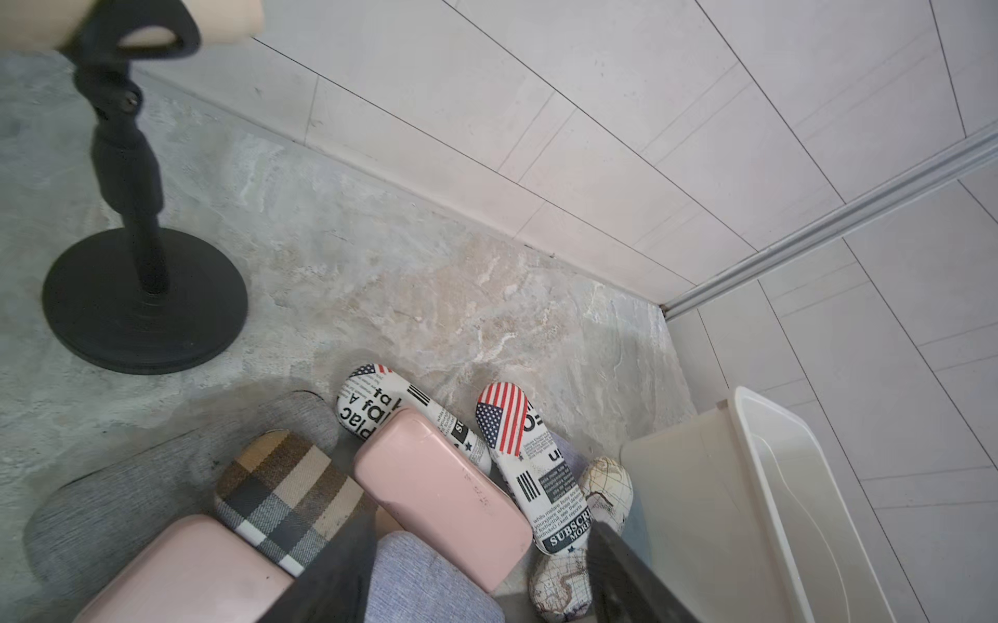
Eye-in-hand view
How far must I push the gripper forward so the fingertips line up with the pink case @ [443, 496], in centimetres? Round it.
13 centimetres
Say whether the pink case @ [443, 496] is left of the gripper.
yes
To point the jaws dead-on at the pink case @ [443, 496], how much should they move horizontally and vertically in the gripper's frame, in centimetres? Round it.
left 3 centimetres / down 15 centimetres
